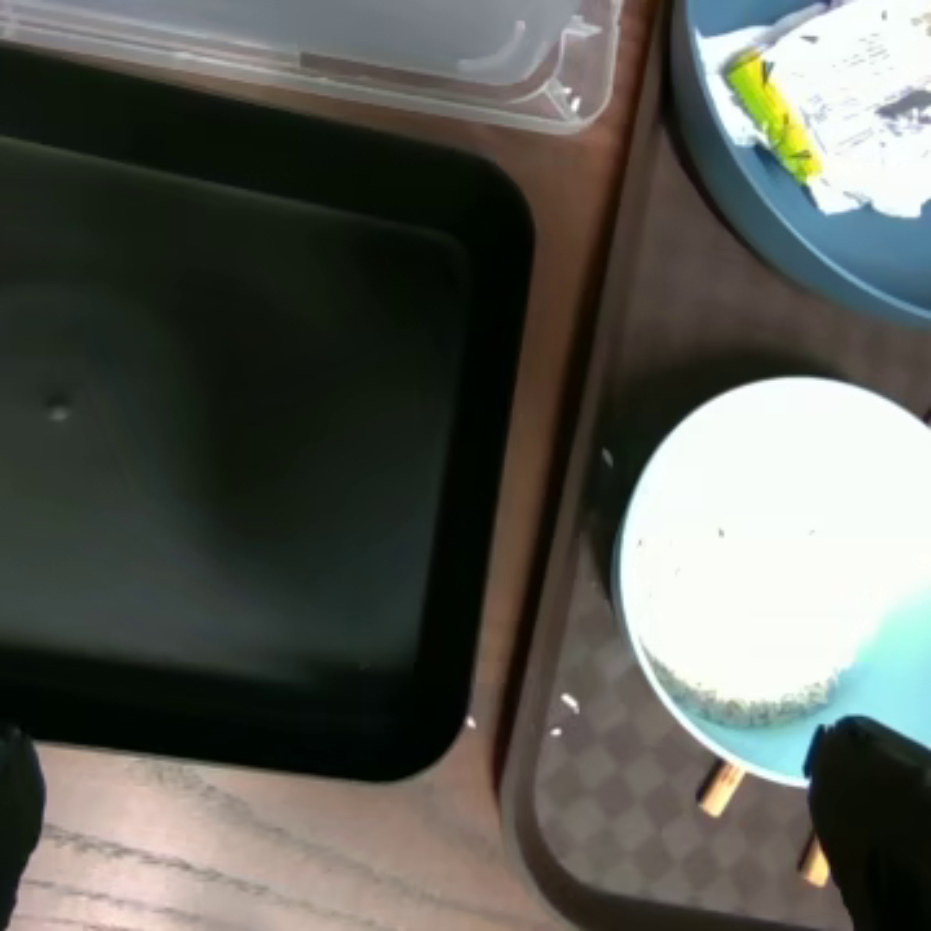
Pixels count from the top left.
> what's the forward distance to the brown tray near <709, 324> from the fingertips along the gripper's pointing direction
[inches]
9.1in
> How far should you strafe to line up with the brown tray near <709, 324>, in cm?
10.7cm right
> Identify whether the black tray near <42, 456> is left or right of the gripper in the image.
left
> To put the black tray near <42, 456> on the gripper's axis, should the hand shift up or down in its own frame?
down
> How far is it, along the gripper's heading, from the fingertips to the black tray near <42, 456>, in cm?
16.9cm
